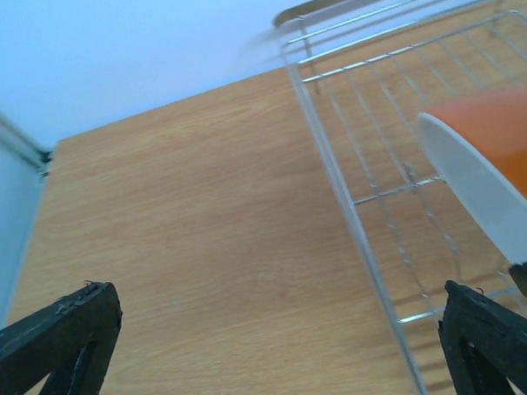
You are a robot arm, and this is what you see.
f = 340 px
Tell me how much farther the gripper must advance to line up with the rack at (364, 152). Tell me briefly.
Answer: 28.7 cm.
TCP to the orange bowl at (512, 152), side/vertical/depth components? Answer in a sentence.
Answer: 7.3 cm right, 3.5 cm up and 2.9 cm forward to get there.
Is the rack at (364, 152) leftward or rightward of the gripper? Tell me briefly.
Answer: right
